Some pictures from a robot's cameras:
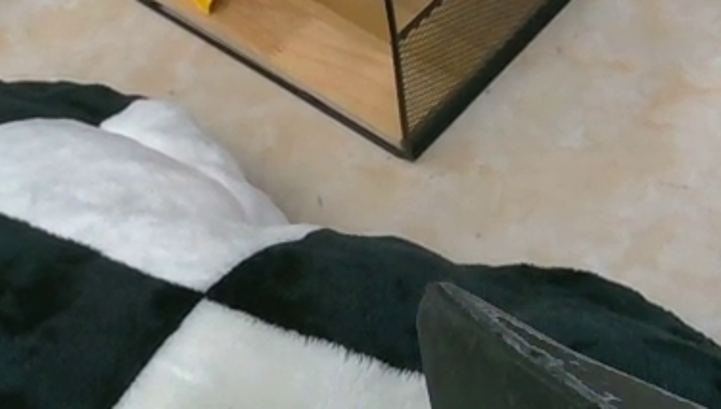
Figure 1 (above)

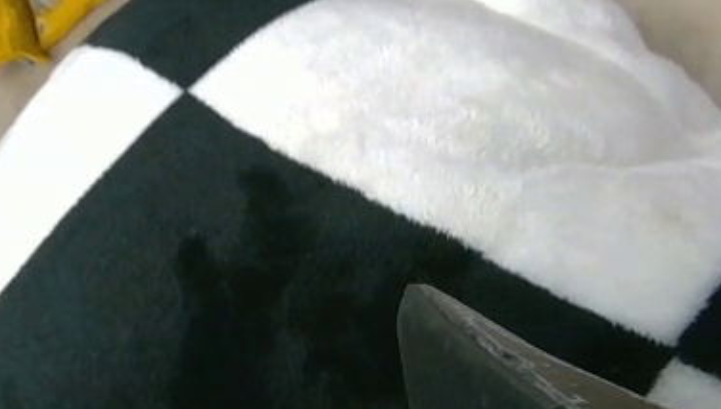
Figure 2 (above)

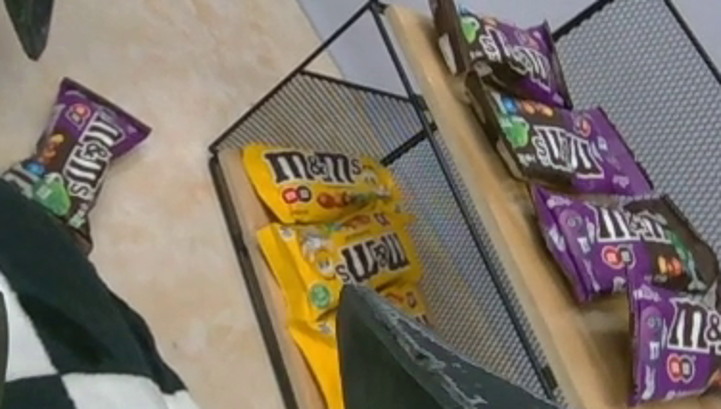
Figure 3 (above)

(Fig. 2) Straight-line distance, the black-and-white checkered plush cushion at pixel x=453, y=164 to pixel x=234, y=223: 6 centimetres.
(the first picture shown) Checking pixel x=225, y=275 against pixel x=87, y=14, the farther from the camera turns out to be pixel x=87, y=14.
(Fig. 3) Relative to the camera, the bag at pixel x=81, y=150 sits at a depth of 44 centimetres.
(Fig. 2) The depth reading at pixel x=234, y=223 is 21 centimetres.
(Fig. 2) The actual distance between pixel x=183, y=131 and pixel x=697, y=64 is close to 21 centimetres.
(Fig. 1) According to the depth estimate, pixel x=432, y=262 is 28 centimetres from the camera.
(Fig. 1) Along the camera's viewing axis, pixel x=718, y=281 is 41 centimetres out.
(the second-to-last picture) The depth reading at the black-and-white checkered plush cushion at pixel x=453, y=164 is 21 centimetres.
